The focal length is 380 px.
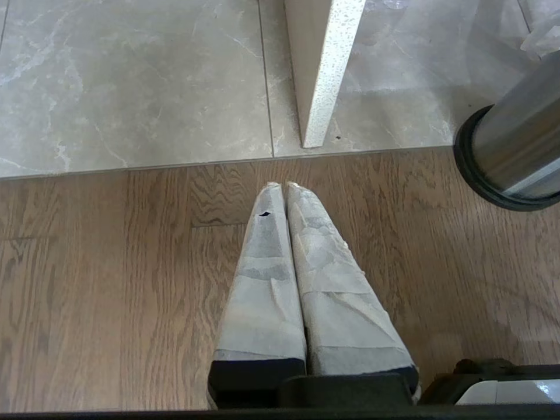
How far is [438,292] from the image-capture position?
70.7cm

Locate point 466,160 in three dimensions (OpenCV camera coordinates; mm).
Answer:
(364, -96, 774)

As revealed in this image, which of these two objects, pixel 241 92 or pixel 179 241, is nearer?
pixel 179 241

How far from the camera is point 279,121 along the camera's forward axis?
2.656 ft

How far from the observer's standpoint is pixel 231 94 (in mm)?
827

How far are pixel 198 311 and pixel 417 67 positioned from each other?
2.294 ft

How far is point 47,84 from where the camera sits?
31.91 inches

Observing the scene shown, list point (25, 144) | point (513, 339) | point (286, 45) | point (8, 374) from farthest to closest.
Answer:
point (286, 45) > point (25, 144) > point (513, 339) > point (8, 374)

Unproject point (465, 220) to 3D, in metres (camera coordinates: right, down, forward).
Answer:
(0.354, 0.020, 0.756)

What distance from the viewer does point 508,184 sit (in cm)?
73.6

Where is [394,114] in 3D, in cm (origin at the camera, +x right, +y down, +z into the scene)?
(23.9, -20.1, 82.5)

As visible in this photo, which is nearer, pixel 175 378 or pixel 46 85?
pixel 175 378

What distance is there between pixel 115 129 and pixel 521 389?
0.795 m

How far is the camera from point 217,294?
0.679 metres

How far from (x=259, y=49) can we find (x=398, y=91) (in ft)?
1.059

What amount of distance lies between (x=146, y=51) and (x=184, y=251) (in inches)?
19.18

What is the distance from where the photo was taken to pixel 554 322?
0.700m

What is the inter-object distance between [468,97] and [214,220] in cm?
60.3

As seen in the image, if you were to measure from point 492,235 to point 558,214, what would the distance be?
0.461ft

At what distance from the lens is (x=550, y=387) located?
0.429m

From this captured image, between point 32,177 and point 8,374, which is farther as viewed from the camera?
point 32,177

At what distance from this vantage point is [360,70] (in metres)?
0.859

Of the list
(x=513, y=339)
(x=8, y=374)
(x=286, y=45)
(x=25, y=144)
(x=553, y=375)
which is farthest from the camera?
(x=286, y=45)
